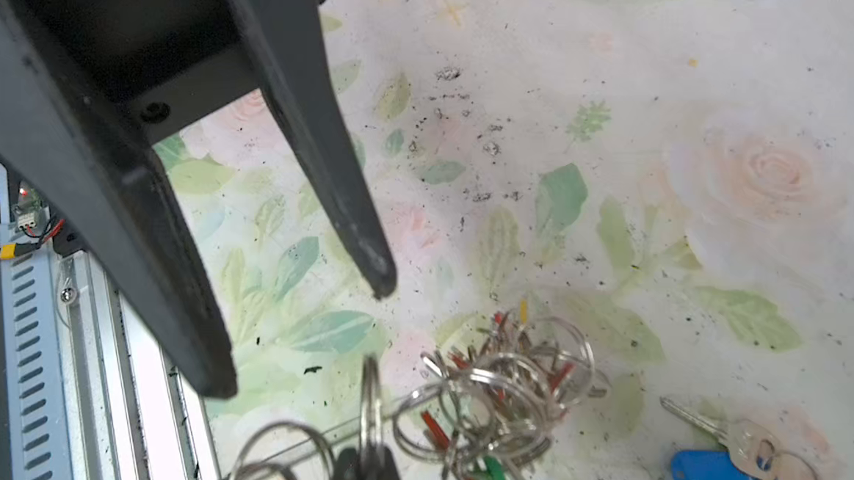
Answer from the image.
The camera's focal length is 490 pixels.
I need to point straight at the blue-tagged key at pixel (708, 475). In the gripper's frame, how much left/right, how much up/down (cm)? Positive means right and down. 17.4, 14.0
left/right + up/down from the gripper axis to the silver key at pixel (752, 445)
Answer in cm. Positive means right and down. 20.0, 13.2
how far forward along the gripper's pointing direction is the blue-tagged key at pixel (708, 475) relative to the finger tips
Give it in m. 0.096
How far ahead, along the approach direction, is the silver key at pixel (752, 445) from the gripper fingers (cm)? 10.5
